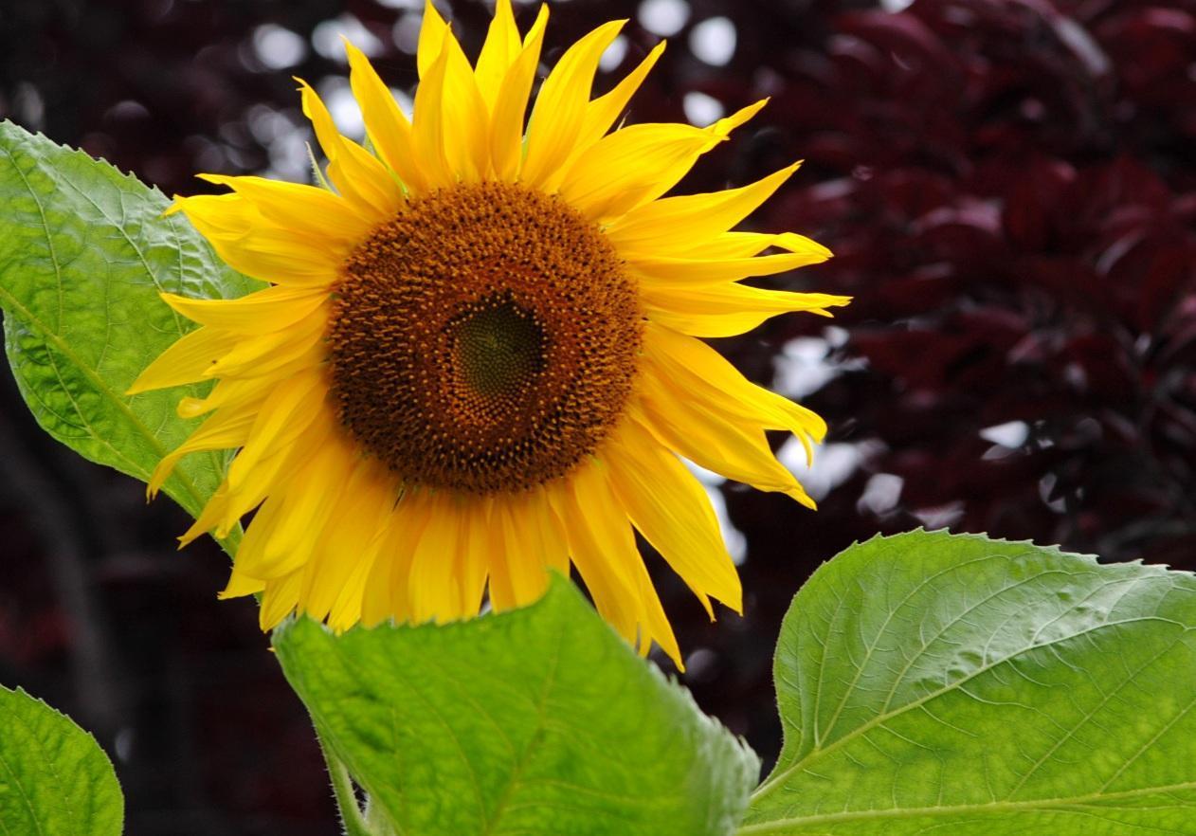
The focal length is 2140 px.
Measure longest side of the yellow petal near <640, 164>. (Unit: mm) No need to be exact. Digits only. -> 69
What's the brown disc florets's width, in mm? No need to be exact. Digits only. -> 102
Hey, how wide's the yellow petal near <640, 164>, in mm? No need to be exact. Digits only. -> 23
Find the depth of the brown disc florets. (Unit: mm) No need to be exact. Digits only. -> 694
What's the z-distance of the yellow petal near <640, 164> from the camera, in mm? No need to be exact. Digits only. -> 656
